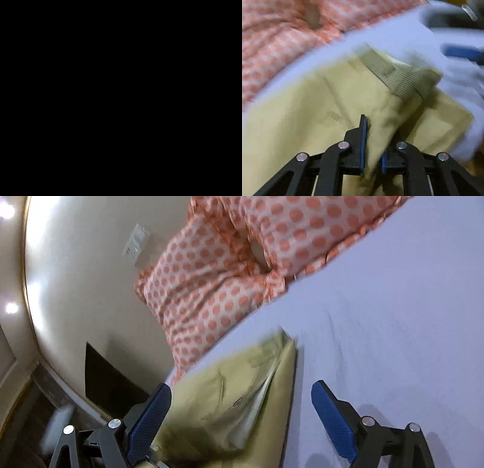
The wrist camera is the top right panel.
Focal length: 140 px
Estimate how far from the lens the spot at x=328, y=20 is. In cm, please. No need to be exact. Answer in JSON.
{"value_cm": 41}

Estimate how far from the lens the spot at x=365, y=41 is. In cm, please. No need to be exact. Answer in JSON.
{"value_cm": 31}

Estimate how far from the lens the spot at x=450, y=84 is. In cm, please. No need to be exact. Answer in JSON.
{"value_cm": 16}

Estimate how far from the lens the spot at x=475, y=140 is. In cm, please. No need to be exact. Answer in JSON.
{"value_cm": 10}

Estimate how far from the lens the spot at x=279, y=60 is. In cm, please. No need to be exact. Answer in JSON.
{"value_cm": 34}

